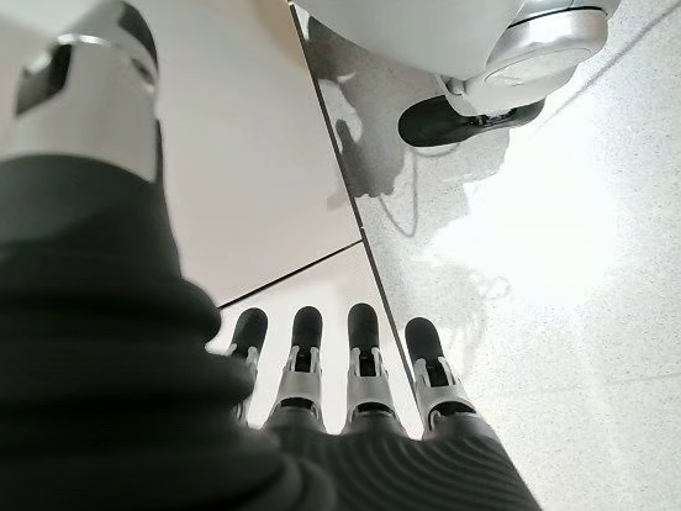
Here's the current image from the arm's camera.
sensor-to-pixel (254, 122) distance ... 35.1 centimeters
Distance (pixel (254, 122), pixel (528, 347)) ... 49.5 centimeters
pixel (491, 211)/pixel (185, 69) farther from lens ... pixel (491, 211)
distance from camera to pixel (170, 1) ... 27.7 centimeters
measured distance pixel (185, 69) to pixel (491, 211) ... 44.5 centimeters
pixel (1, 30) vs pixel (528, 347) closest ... pixel (1, 30)
